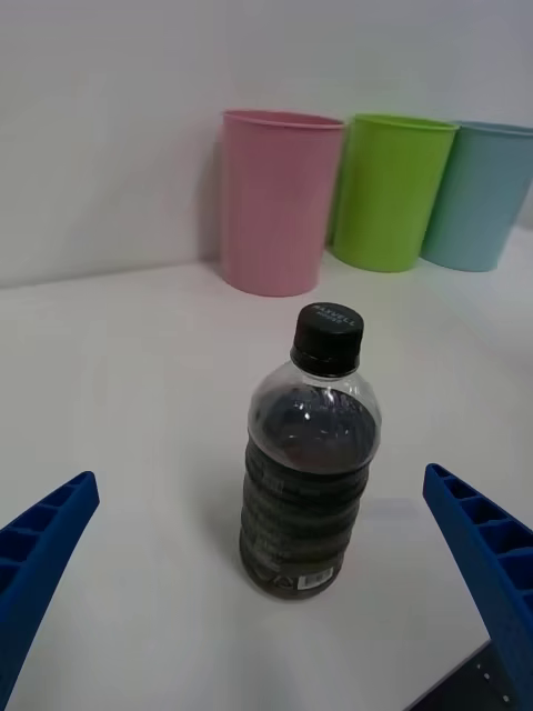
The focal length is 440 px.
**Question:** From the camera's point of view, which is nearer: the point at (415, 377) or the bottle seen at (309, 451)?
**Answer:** bottle seen at (309, 451)

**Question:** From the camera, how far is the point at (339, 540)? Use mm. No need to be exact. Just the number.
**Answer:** 241

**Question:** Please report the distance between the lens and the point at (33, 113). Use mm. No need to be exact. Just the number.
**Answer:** 513

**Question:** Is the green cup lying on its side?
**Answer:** No, it's upright.

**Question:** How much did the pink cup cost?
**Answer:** I can't tell the pink cup's price from the photo.

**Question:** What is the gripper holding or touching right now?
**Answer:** The blue gripper fingers are open and don't appear to be holding or touching anything.

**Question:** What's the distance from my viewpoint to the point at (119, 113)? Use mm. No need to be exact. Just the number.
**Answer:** 555

